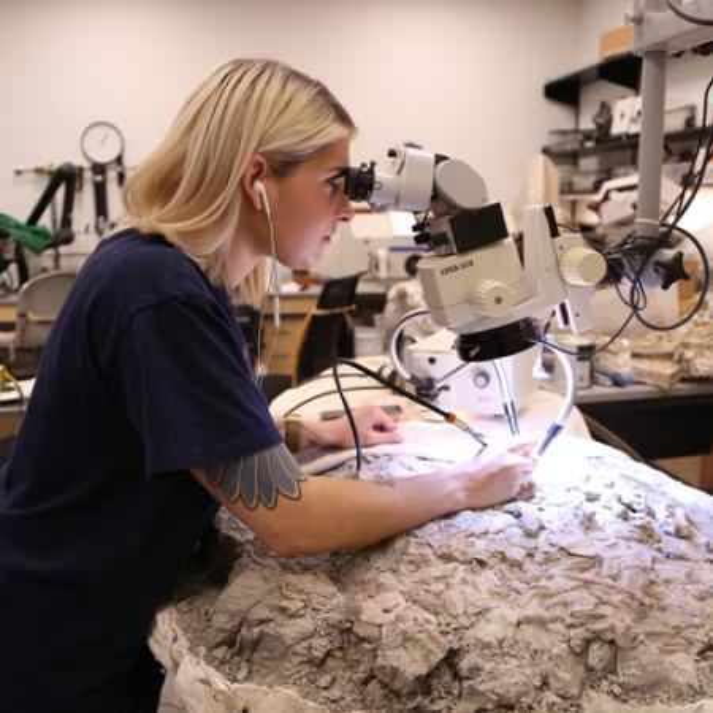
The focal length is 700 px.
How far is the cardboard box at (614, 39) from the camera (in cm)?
429.3
